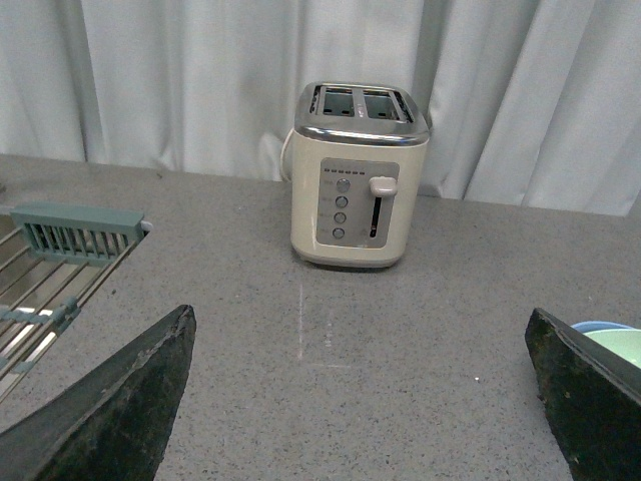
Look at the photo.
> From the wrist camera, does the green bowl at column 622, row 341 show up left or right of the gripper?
Right.
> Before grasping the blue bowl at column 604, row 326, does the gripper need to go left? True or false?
False.
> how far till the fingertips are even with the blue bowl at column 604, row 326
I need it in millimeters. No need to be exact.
212 millimeters.
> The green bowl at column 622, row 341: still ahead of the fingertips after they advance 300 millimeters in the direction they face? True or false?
False.
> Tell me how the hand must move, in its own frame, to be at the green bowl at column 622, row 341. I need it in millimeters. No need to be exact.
Right 271 millimeters, down 193 millimeters and forward 195 millimeters.
